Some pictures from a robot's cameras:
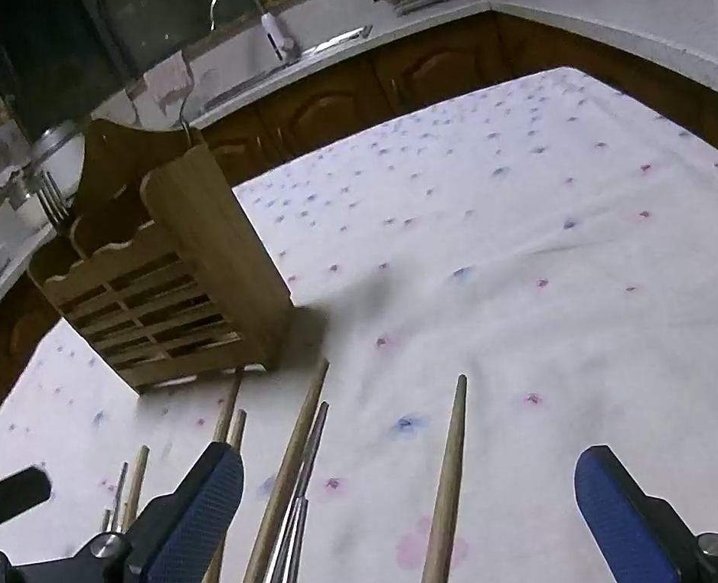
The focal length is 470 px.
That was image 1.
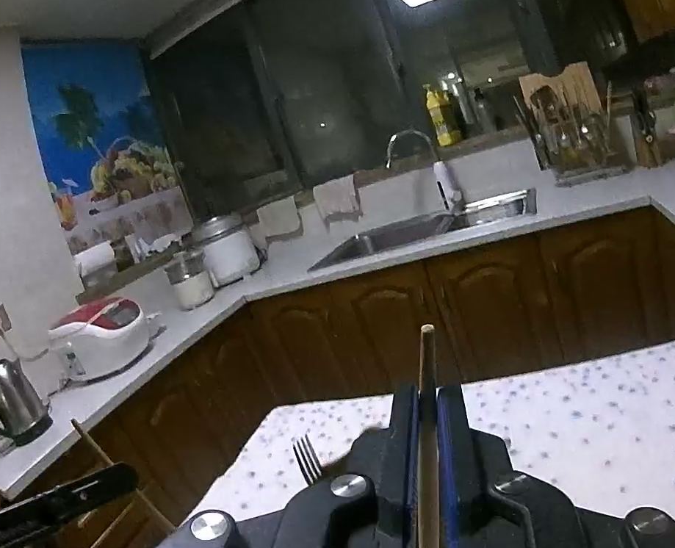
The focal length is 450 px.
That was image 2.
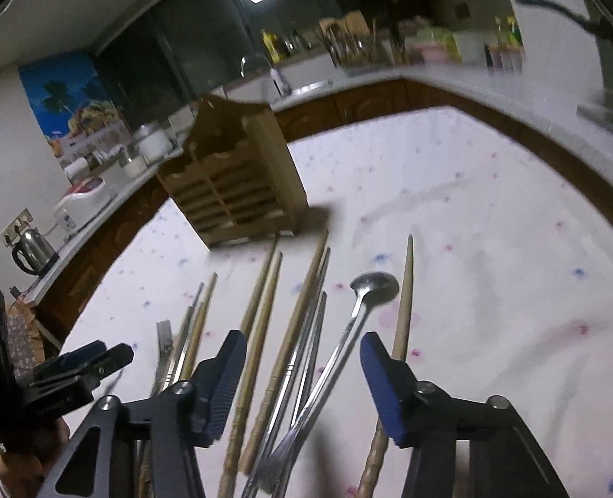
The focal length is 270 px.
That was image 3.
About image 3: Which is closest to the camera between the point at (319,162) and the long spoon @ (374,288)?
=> the long spoon @ (374,288)
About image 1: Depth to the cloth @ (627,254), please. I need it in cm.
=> About 22.3 cm from the camera.
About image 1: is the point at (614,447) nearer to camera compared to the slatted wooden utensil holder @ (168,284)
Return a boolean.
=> true
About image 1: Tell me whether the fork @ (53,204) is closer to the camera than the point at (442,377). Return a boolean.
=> false
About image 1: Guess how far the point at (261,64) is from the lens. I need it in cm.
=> The camera is 165.8 cm from the point at (261,64).
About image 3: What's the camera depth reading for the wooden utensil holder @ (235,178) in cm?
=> Close to 26.7 cm.
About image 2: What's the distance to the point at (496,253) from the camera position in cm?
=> 125.8 cm or so.
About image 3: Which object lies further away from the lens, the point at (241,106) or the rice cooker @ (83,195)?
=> Looks like the rice cooker @ (83,195).
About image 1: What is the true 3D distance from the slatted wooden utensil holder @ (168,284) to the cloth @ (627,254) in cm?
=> About 25.5 cm.
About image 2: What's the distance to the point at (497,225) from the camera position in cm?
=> The depth is 129.0 cm.
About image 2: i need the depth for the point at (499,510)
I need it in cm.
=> Estimated at 6.8 cm.
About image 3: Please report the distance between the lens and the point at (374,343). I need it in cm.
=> I'd estimate 10.5 cm.
